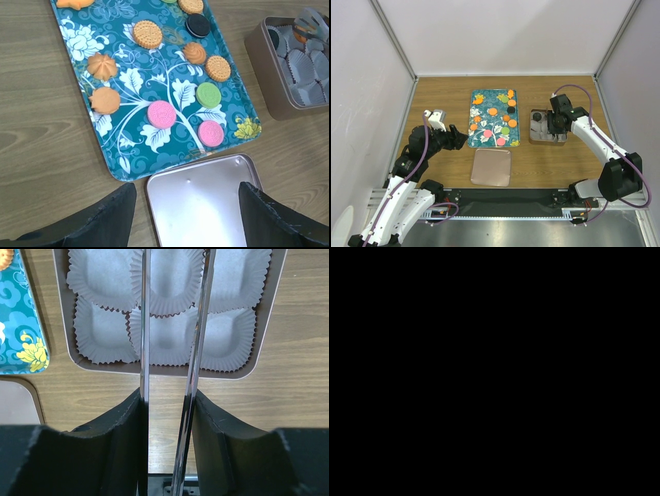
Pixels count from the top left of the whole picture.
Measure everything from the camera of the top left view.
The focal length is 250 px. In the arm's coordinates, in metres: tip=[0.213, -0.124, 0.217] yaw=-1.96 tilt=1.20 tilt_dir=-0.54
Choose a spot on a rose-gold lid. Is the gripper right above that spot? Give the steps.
Rose-gold lid: pixel (200, 235)
Going straight down, the gripper lands at: (132, 214)
Offset right in the image: about 0.100 m
Offset up in the image: about -0.027 m
Image right, in the arm's axes = (cos(yaw), sin(yaw)) = (cos(-1.96), sin(-1.96)) = (-0.379, -0.925)
Image up, in the arm's axes = (-sin(yaw), cos(yaw)) = (0.925, -0.379)
Move = offset right * image right + offset up * image up = 0.100 * (-0.379, -0.925) + (-0.027) * (0.925, -0.379) = (-0.063, -0.082) m
Target = tip + move = (0.213, -0.124) + (-0.063, -0.082) = (0.150, -0.206) m
Distance to move = sqrt((-0.063)^2 + (-0.082)^2) = 0.103 m
Lined up (within 0.02 m)? 0.103 >= 0.02, so no
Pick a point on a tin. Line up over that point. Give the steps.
Tin: pixel (272, 91)
Going straight down, the gripper lands at: (132, 214)
Offset right in the image: about 0.234 m
Offset up in the image: about 0.221 m
Image right, in the arm's axes = (cos(yaw), sin(yaw)) = (cos(-1.96), sin(-1.96)) = (-0.379, -0.925)
Image up, in the arm's axes = (-sin(yaw), cos(yaw)) = (0.925, -0.379)
Move = offset right * image right + offset up * image up = 0.234 * (-0.379, -0.925) + 0.221 * (0.925, -0.379) = (0.116, -0.300) m
Target = tip + move = (0.213, -0.124) + (0.116, -0.300) = (0.329, -0.424) m
Distance to move = sqrt(0.116^2 + (-0.300)^2) = 0.322 m
Already lined up (within 0.02 m)? 0.322 >= 0.02, so no
